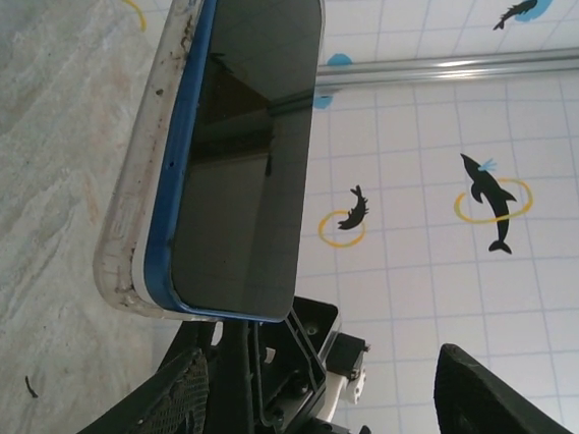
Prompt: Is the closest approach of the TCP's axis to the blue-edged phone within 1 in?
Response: no

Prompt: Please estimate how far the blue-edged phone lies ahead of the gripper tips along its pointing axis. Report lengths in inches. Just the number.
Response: 1.8

